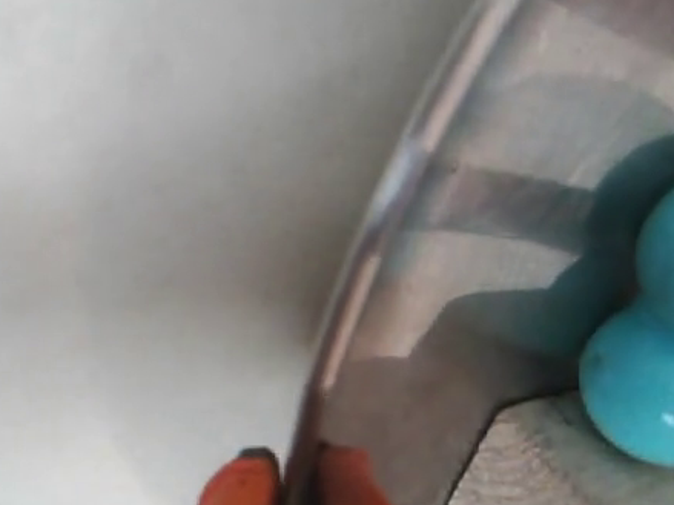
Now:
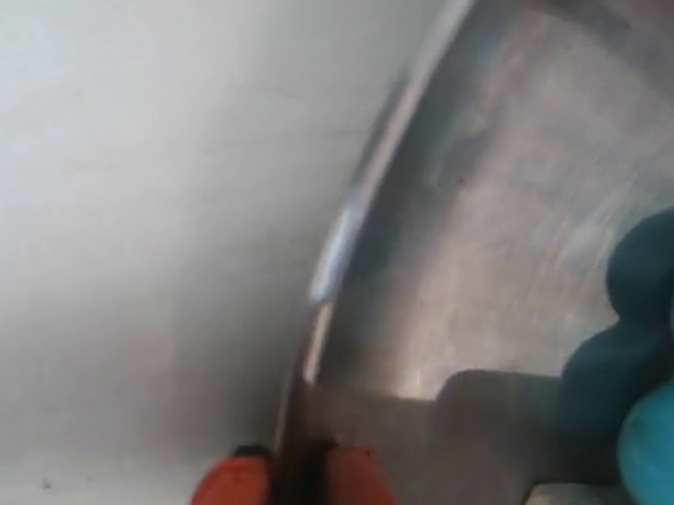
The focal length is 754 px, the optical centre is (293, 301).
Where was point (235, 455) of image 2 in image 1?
on the gripper
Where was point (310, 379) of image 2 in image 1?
moved
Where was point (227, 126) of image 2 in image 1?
out of view
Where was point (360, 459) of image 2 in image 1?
on the gripper
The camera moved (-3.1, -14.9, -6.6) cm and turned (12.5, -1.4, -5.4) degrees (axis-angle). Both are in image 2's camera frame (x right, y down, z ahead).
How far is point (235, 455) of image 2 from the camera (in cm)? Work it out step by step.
In image 1: it moves with the camera, so can't triangulate
Depth ≈ 11.1 cm
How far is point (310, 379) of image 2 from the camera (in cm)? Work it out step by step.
In image 1: it moved, so can't triangulate
Depth ≈ 11.4 cm
